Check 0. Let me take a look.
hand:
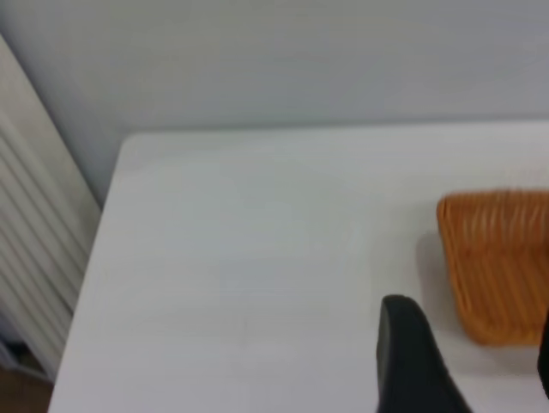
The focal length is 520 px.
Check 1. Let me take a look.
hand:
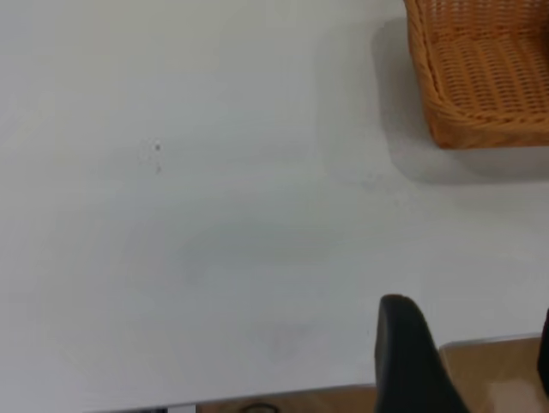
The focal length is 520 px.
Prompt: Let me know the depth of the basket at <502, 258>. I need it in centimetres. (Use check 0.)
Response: 67.0 centimetres

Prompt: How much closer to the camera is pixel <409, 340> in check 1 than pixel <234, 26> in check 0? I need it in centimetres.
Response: 61.8 centimetres

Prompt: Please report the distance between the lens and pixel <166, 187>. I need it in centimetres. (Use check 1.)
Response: 47.4 centimetres

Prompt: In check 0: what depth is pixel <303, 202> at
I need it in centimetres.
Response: 75.8 centimetres

